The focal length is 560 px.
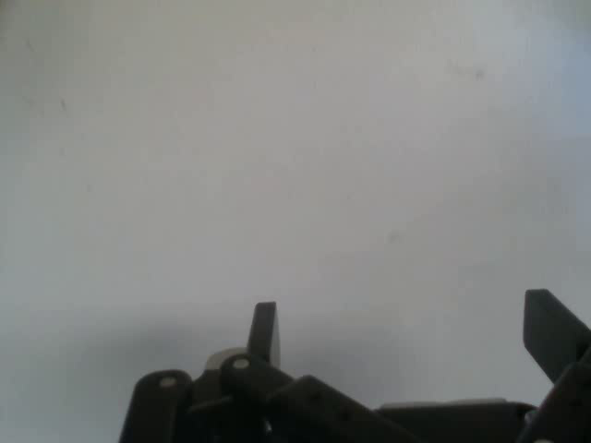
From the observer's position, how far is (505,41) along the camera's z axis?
12.41 inches

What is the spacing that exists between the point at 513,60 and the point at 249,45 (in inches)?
5.81

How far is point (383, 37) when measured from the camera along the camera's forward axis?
1.009 feet

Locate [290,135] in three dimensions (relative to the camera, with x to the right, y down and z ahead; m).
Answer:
(-0.003, -0.046, 0.301)

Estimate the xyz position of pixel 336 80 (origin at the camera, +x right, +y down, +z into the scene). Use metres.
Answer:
(0.022, -0.076, 0.304)

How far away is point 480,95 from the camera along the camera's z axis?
313 millimetres

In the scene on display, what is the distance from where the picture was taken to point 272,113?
30.0 cm

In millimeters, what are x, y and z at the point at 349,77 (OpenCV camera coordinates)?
(29, -79, 306)

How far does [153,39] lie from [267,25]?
60mm

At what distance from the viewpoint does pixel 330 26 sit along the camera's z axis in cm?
30.4

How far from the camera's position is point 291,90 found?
0.30 meters

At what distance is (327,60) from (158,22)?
91 mm

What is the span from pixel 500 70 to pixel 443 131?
4.8cm

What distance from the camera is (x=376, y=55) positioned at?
1.007ft

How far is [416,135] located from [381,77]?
37mm

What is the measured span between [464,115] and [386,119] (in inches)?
1.76

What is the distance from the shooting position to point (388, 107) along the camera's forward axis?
307 millimetres

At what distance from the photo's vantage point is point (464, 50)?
1.026 ft
